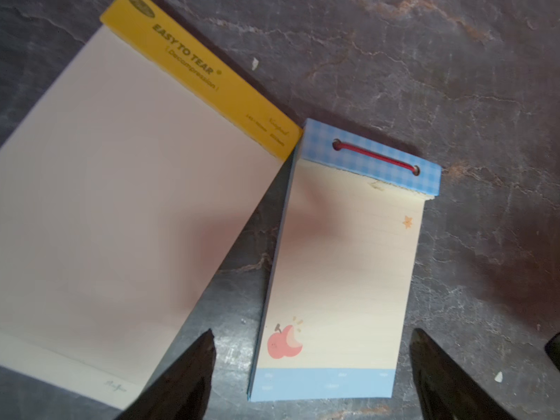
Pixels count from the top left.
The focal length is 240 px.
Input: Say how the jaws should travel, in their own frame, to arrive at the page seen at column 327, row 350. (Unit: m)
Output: Should be 0.01 m to the right, 0.04 m down and 0.03 m forward.
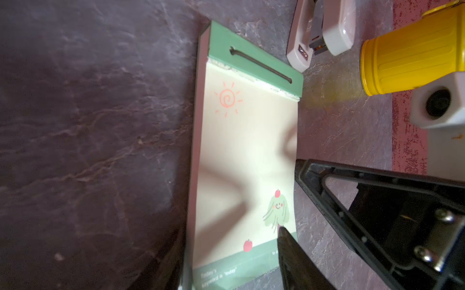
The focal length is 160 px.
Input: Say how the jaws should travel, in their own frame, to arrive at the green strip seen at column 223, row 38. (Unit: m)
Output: Should be 0.00 m to the left, 0.10 m up and 0.05 m forward.
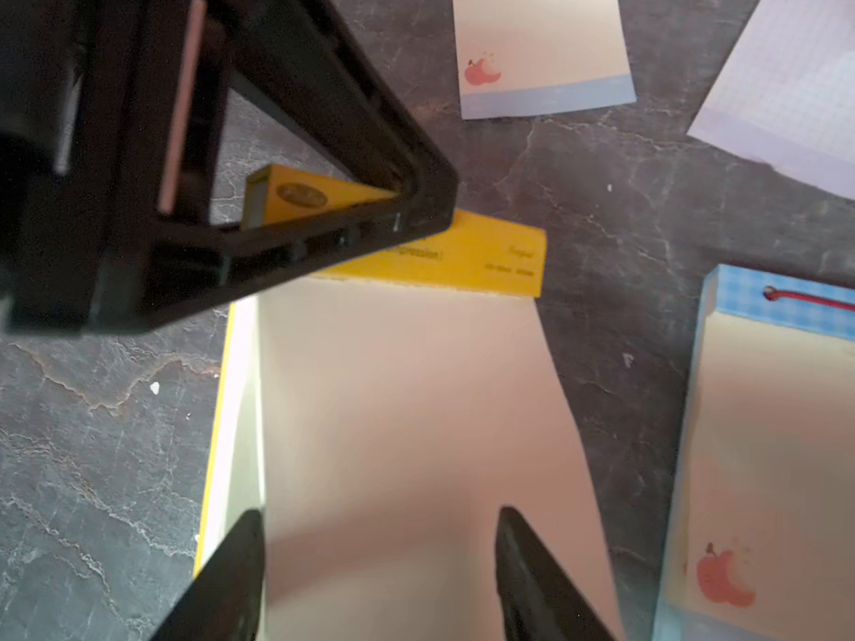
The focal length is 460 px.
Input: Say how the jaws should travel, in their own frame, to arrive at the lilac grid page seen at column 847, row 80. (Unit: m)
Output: Should be 0.22 m to the right, 0.07 m up and 0.17 m forward.
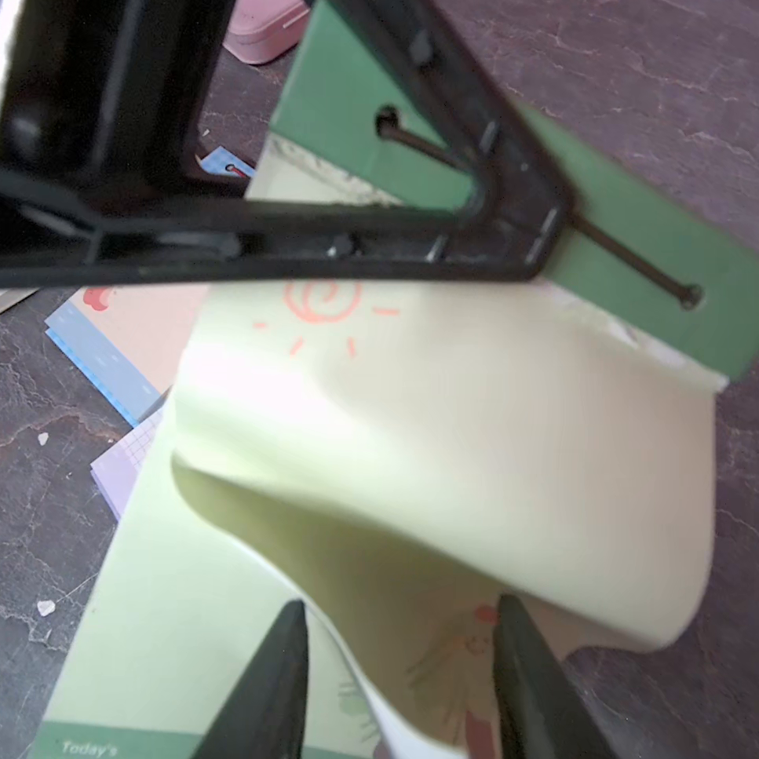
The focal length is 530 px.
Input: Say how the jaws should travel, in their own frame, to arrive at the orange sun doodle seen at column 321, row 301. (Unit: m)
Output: Should be 0.01 m to the left, 0.05 m up and 0.02 m forward.
